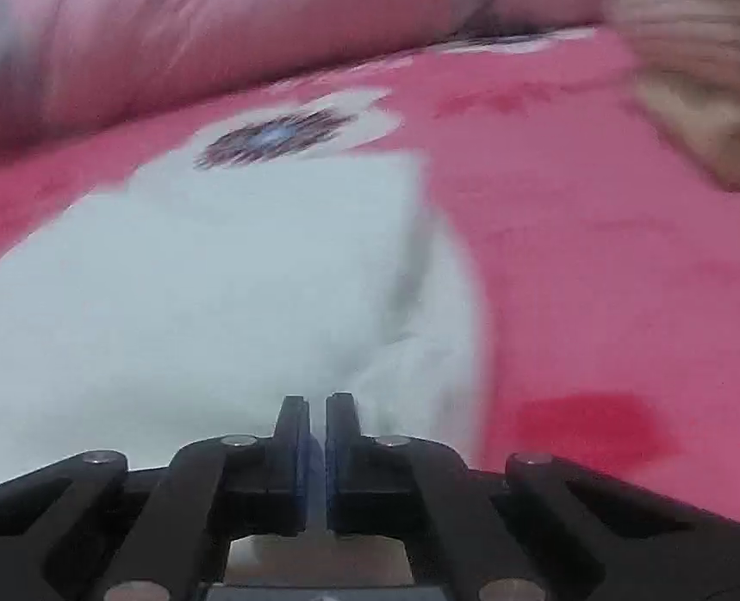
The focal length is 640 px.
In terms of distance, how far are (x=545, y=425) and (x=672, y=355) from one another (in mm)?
53

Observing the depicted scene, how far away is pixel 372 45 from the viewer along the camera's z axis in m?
0.74

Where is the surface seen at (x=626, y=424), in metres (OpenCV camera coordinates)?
(0.073, 0.036, 0.170)

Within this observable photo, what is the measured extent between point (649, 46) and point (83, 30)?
23.70 inches

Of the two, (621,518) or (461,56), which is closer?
(621,518)

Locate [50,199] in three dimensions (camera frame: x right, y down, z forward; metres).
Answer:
(-0.273, -0.084, 0.499)

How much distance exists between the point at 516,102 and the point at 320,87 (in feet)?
0.77

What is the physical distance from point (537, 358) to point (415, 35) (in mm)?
651

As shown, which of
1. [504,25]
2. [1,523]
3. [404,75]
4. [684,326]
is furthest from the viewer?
[504,25]

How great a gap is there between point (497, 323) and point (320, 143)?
0.31 metres

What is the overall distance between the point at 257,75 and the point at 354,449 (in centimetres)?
70.3

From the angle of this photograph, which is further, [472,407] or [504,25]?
[504,25]

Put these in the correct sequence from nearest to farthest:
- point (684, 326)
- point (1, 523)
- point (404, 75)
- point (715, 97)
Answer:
point (1, 523) → point (684, 326) → point (715, 97) → point (404, 75)

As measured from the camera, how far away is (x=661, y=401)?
0.577 feet

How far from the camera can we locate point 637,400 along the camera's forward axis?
179mm

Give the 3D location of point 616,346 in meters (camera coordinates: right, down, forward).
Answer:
(0.083, 0.016, 0.205)

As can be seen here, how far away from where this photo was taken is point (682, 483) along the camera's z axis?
0.481 ft

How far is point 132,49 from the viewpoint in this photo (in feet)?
2.19

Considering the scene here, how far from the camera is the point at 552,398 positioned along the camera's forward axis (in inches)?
7.43

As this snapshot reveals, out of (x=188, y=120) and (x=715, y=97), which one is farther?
(x=188, y=120)

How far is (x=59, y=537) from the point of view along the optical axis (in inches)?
2.46

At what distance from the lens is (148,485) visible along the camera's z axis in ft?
0.27

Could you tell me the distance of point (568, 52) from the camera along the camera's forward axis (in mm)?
660
